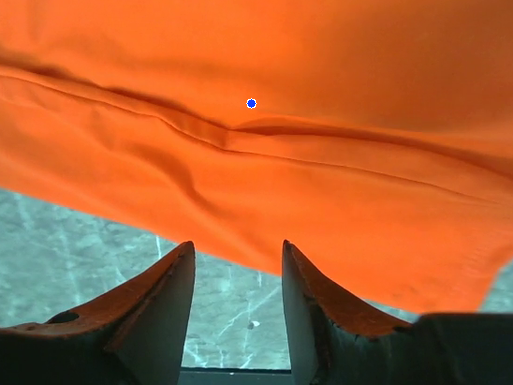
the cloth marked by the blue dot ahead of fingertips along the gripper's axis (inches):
3.1
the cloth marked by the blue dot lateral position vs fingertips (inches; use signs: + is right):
0.2
